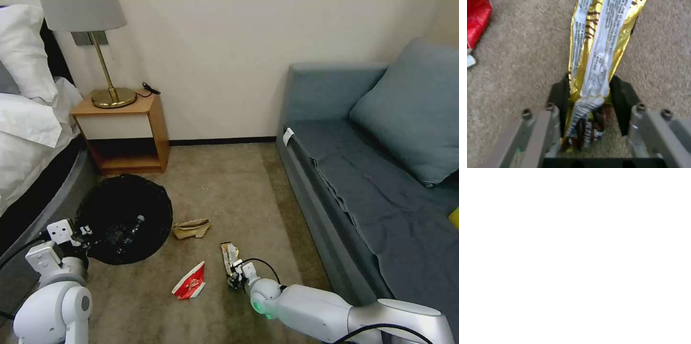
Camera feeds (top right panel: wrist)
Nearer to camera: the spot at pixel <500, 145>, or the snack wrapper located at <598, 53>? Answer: spot at pixel <500, 145>
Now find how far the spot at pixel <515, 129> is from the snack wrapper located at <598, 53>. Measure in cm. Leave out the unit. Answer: 7.4
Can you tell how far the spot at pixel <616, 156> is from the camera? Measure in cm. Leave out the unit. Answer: 11.4
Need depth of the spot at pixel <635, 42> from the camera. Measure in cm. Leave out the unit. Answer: 13.5
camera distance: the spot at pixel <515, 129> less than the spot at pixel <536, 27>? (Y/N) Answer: Y
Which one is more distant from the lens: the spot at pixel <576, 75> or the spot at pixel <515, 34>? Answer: spot at pixel <515, 34>
